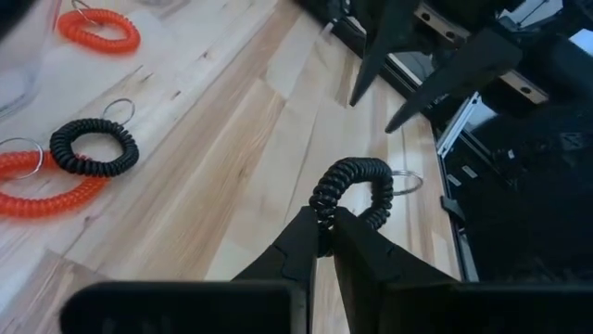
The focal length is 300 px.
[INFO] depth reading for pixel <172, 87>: 0.269 m
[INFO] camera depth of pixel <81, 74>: 0.221 m
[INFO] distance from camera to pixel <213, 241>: 0.219 m
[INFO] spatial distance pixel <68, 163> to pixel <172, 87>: 0.124 m
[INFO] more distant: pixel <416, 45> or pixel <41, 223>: Pixel <416, 45>
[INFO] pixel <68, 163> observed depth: 0.168 m
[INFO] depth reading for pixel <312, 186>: 0.317 m
